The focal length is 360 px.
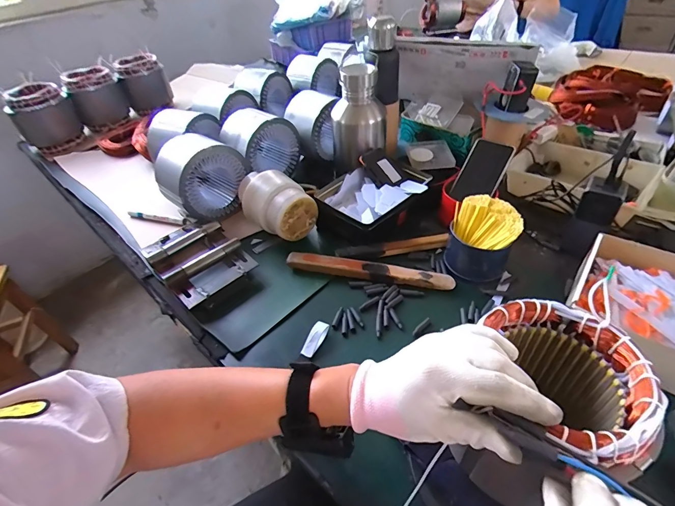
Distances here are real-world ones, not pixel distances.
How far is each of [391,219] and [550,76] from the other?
1.010 m

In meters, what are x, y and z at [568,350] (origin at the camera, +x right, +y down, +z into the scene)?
(0.224, 0.094, 0.349)

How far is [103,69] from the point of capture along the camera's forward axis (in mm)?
1116

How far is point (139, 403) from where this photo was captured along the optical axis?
32.3 cm

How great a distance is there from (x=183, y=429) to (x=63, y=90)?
3.962 ft

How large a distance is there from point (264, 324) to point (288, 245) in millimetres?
180

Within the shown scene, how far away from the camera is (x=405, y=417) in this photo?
11.19 inches

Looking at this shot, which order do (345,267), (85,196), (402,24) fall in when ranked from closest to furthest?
(345,267) < (85,196) < (402,24)

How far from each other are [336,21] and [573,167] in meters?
1.073

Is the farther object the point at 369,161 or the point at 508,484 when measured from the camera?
the point at 369,161

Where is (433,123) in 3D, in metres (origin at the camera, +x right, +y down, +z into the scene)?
(0.242, -0.325, 0.909)

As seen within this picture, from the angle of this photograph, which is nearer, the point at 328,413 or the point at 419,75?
the point at 328,413

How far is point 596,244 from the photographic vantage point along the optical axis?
0.543 metres

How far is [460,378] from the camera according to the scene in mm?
260

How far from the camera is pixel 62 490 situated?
0.265 meters

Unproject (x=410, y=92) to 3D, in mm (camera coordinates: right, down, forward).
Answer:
(188, -417, 935)

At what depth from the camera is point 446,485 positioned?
37.4 centimetres

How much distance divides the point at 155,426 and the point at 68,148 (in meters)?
1.100

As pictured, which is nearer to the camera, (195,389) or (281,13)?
(195,389)

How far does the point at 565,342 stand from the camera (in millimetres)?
347

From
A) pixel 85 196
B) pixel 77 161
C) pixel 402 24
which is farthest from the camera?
pixel 402 24

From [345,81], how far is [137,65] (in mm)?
775

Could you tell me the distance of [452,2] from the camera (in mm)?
1653
